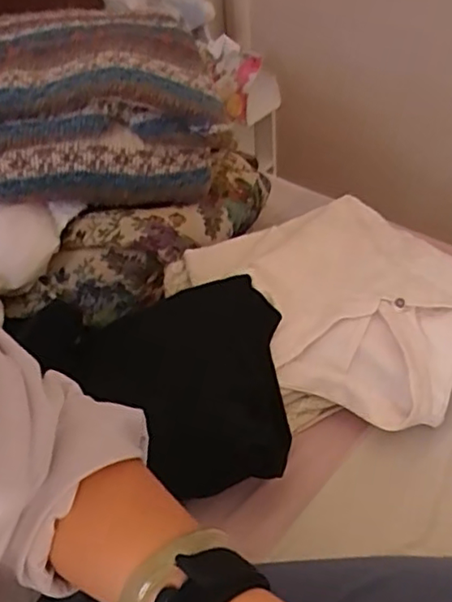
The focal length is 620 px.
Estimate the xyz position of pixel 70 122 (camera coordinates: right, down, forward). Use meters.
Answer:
(-0.158, -0.182, 0.645)

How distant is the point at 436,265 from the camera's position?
0.620m

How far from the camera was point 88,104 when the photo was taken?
2.122ft

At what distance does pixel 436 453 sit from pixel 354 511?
0.311ft

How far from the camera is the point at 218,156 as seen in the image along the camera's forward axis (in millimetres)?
785

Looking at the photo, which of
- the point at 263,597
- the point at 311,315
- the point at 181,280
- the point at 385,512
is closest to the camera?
the point at 263,597

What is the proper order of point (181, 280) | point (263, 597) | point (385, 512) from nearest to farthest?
1. point (263, 597)
2. point (385, 512)
3. point (181, 280)

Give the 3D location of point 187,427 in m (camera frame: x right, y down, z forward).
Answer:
(-0.036, 0.119, 0.581)

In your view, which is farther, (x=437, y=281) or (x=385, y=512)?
(x=437, y=281)

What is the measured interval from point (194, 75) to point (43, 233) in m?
0.236

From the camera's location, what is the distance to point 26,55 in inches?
26.09

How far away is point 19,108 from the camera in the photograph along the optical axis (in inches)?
25.00

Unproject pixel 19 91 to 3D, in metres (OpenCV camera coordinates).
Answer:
(-0.204, -0.208, 0.631)

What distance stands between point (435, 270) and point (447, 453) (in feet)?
0.586

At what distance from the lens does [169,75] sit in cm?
67.6

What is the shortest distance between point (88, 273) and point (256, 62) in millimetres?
644

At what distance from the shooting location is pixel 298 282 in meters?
0.629

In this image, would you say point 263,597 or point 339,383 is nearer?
point 263,597

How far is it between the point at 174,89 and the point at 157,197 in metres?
0.117

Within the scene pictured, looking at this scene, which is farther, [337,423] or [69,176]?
[69,176]

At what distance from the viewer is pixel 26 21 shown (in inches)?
27.42

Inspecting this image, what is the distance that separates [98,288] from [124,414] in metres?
0.371

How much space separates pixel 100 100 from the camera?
63.9 centimetres
